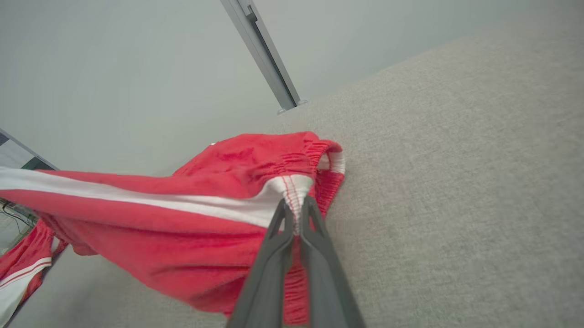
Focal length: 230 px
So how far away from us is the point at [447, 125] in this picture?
7.5 inches
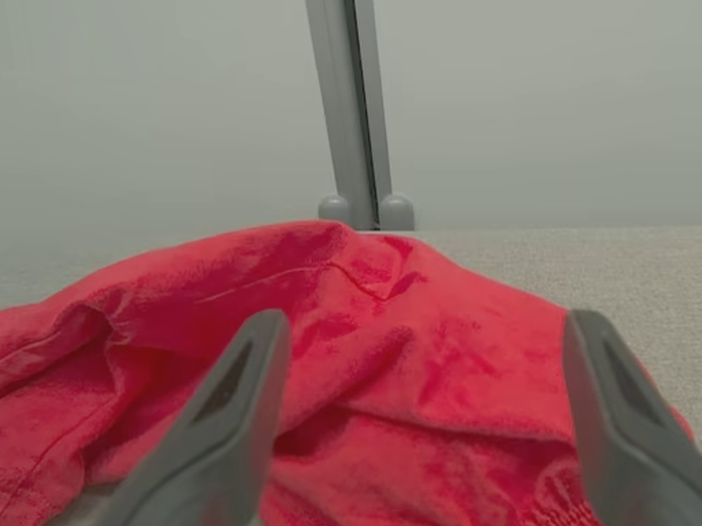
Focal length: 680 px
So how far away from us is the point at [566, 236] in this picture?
16.8 inches
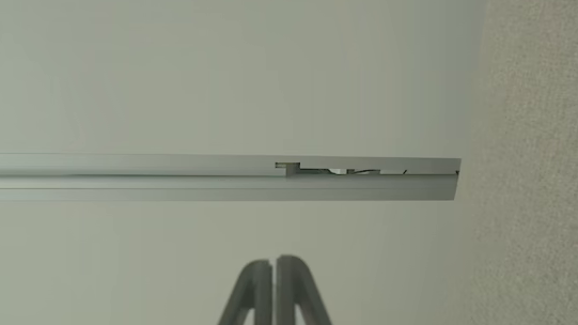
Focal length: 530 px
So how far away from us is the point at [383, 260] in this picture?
31.3 inches
